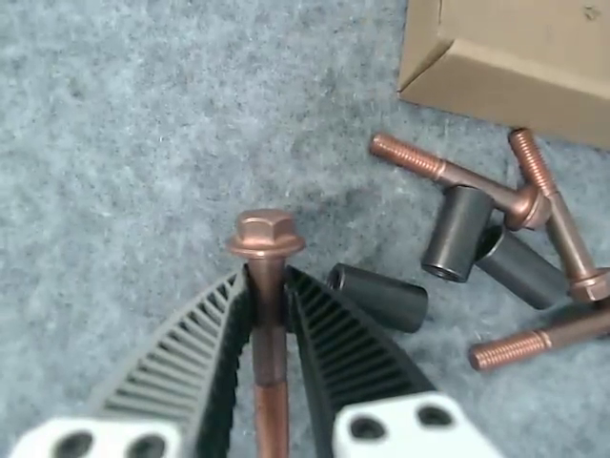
Straight-line distance, the spot at (452,312) to the copper bolt at (265,238): 86 mm.
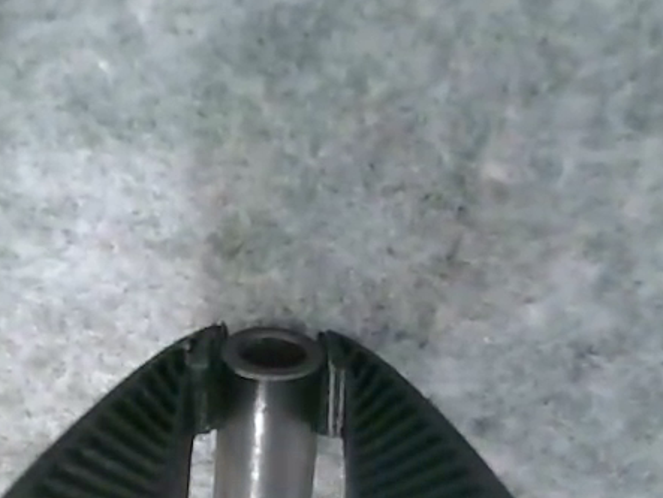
Straight-line distance, the spot at (193,192) to the dark sleeve at (264,459): 47 mm.
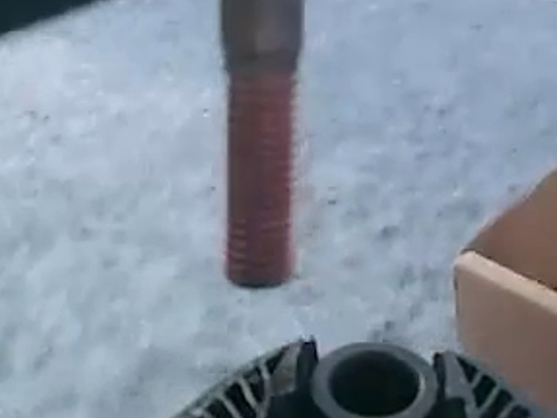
Straight-line distance, the spot at (381,378) to the spot at (482,310): 75 mm.
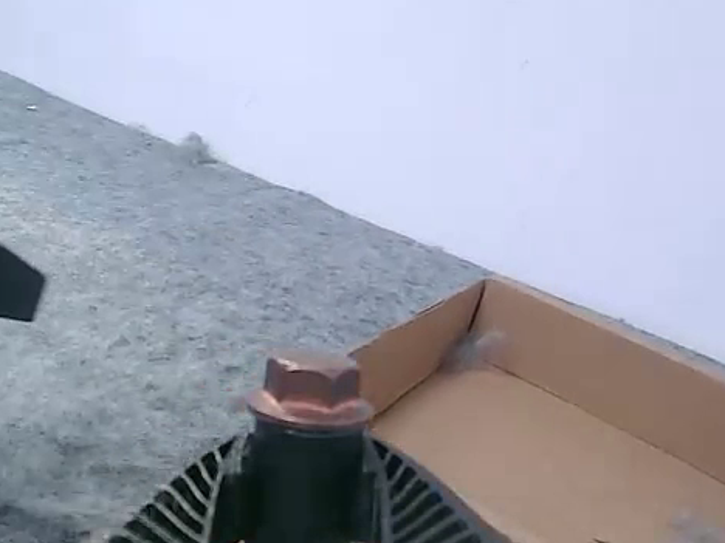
Straight-line distance, the black sleeve at (298,528) to the box at (611,461): 194 mm.
